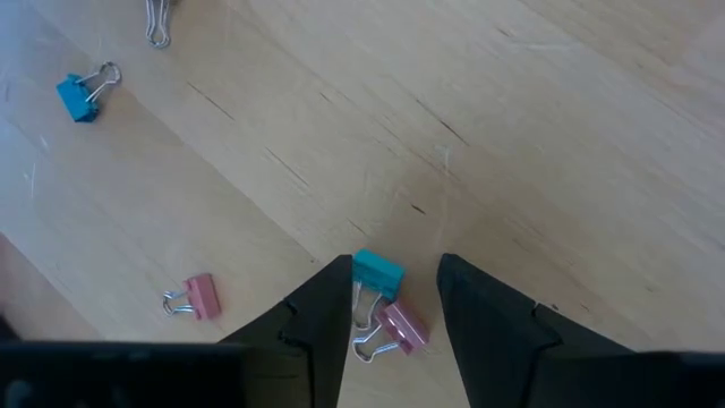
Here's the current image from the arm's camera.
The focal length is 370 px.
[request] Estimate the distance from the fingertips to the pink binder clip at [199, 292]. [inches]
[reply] The gap is 2.3 in.
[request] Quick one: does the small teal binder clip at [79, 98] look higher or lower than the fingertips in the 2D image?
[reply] The small teal binder clip at [79, 98] is higher in the 2D image.
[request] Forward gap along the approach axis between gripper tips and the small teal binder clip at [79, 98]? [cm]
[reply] 1.7 cm.
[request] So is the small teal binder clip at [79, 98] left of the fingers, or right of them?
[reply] Left, that's it.
